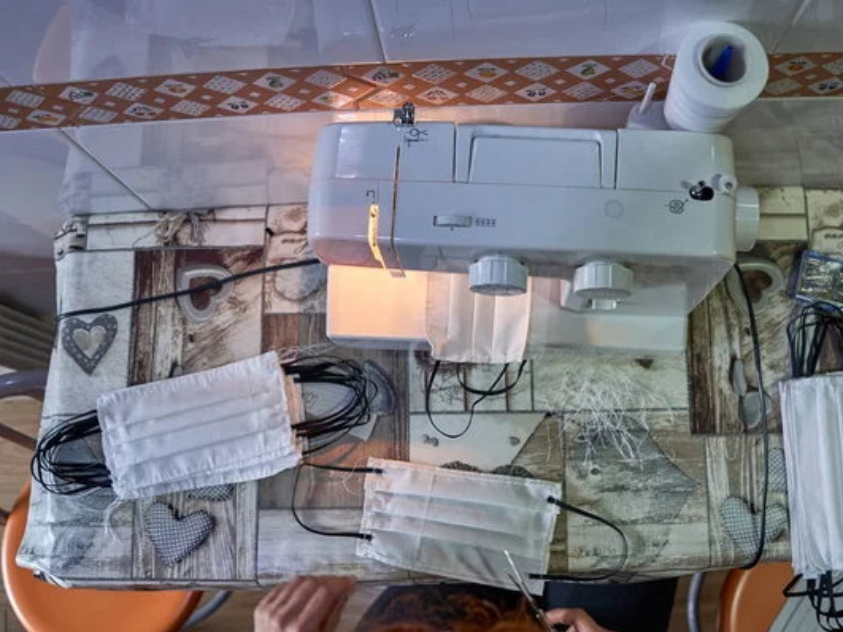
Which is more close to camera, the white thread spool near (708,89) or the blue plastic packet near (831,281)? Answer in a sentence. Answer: I'd say the white thread spool.
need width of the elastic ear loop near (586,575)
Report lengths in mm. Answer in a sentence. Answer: It's about 64 millimetres across.
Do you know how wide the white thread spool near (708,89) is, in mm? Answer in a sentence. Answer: That'd be about 90 millimetres.
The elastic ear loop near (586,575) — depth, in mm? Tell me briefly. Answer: About 909 millimetres.
